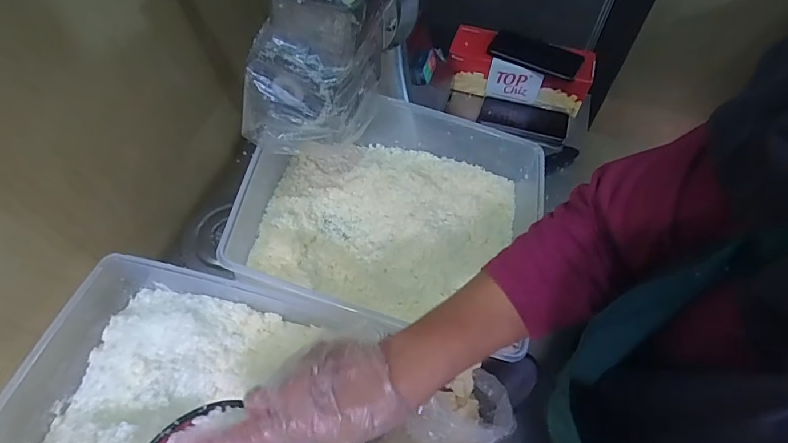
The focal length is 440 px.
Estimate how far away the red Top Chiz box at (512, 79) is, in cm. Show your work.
Opposite edges: (449, 55), (592, 85)
True size ≈ 27.8 cm
Apparent size = √((592 − 449)² + (85 − 55)²) = 146 px
Distance = focal length × true size ÷ apparent size = 440 × 27.8 ÷ 146 = 83.8 cm
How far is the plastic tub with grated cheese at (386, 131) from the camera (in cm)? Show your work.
Opposite edges: (219, 262), (540, 147)
True size ≈ 44.2 cm
Apparent size = √((540 − 219)² + (262 − 147)²) = 341 px
Distance = focal length × true size ÷ apparent size = 440 × 44.2 ÷ 341 = 57.0 cm
